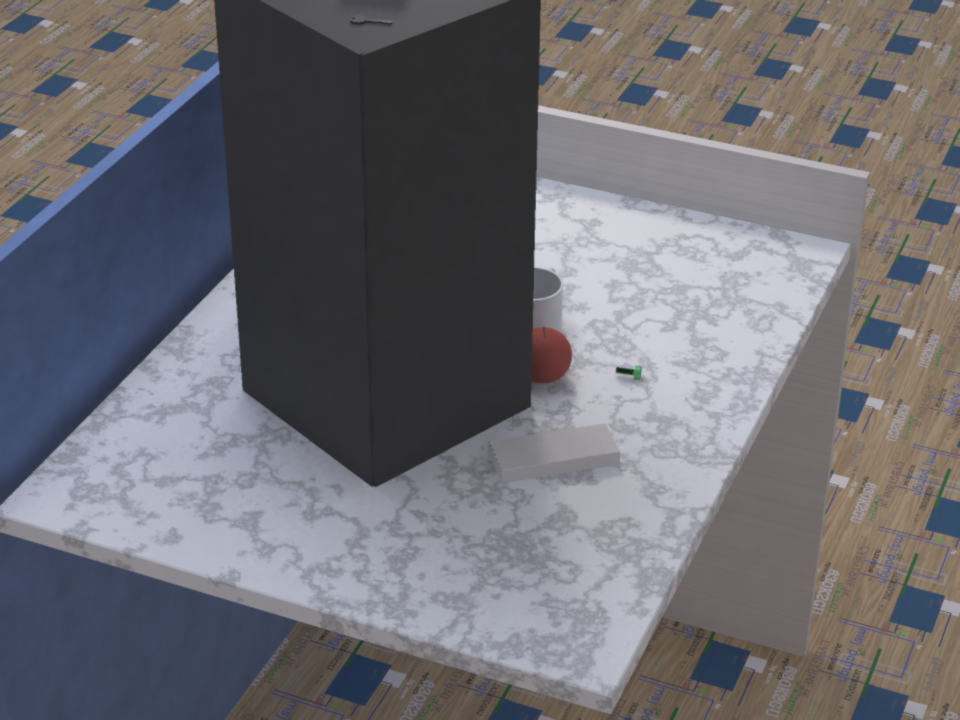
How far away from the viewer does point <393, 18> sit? 2.38 metres
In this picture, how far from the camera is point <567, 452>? 2.68 metres
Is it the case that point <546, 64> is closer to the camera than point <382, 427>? no
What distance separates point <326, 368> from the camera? 2.62 metres
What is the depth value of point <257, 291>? 2.69 metres
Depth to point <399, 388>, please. 2.59 metres
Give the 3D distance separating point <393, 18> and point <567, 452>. 0.63 metres
